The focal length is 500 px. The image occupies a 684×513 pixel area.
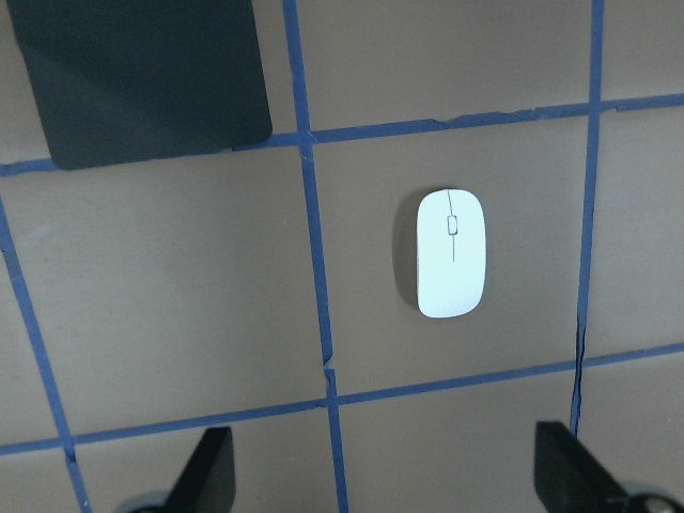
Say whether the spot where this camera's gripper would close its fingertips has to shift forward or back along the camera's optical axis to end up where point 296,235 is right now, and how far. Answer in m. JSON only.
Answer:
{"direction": "forward", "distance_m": 0.252}

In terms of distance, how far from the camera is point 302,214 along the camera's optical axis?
0.407 meters

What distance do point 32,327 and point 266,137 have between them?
249 mm

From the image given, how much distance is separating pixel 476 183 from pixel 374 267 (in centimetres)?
11.1

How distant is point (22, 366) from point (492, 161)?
430 millimetres

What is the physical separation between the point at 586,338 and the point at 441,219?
203mm

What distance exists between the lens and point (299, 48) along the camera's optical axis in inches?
14.54

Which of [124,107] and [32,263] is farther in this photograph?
[32,263]

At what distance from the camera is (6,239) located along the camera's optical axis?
385mm

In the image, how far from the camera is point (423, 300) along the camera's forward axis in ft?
1.381

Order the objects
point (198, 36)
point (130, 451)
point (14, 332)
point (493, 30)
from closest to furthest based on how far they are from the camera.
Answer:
point (198, 36)
point (493, 30)
point (14, 332)
point (130, 451)

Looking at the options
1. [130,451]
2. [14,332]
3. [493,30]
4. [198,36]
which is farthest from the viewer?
[130,451]

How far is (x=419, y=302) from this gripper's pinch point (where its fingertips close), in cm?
26.9

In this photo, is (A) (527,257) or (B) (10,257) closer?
(B) (10,257)

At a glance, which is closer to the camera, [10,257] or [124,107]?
[124,107]

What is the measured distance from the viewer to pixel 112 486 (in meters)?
0.463

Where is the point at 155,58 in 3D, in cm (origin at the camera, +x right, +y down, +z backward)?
(-13.6, -14.3, -35.7)

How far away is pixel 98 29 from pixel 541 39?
0.329 m

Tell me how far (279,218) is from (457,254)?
5.87 inches

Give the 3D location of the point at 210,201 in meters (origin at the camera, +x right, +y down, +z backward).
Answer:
(-0.107, -0.044, -0.395)

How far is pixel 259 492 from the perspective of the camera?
0.484m

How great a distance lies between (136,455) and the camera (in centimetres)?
45.6

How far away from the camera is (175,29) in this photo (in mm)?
353

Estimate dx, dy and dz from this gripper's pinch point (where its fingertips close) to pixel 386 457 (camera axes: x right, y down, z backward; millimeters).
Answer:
(30, 141, -330)

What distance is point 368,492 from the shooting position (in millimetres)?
500

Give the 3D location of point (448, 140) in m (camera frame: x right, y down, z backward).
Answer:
(0.084, -0.094, -0.403)

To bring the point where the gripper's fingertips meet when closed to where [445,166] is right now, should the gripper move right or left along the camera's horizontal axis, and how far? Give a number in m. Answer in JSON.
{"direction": "right", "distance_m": 0.071}
